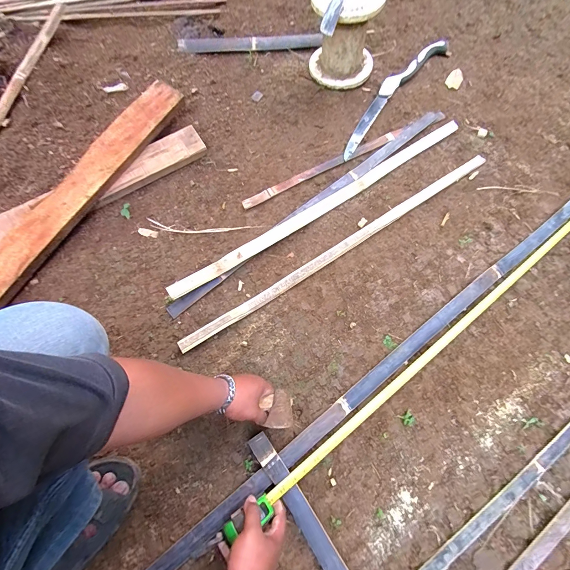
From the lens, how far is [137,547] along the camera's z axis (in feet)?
1.782

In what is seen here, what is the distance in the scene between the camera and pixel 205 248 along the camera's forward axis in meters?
0.770

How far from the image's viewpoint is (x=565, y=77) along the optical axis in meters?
1.009

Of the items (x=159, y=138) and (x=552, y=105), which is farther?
(x=552, y=105)

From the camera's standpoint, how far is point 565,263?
0.736 metres

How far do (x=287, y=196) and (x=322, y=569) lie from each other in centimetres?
76.5

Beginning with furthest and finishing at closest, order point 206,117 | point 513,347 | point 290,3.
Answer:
point 290,3
point 206,117
point 513,347

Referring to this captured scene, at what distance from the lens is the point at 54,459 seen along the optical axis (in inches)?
9.69

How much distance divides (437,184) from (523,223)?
0.228m

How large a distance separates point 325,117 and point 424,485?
950 mm

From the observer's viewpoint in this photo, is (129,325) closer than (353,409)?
No

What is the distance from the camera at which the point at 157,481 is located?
0.581m

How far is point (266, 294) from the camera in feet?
2.309

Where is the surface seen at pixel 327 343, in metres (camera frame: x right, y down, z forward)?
(0.089, 0.124, 0.665)

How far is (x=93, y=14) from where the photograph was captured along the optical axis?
40.89 inches

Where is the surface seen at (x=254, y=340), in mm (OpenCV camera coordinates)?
(-66, 117, 673)

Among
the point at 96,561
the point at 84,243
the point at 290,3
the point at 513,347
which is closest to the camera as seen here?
the point at 96,561

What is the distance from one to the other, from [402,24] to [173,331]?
1296mm

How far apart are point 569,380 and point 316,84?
101.2 cm

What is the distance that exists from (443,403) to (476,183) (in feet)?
1.893

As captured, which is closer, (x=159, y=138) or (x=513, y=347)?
(x=513, y=347)

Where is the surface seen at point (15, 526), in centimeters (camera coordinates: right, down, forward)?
(-26.0, 23.4, 30.5)

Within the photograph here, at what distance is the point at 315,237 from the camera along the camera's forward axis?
0.771 m
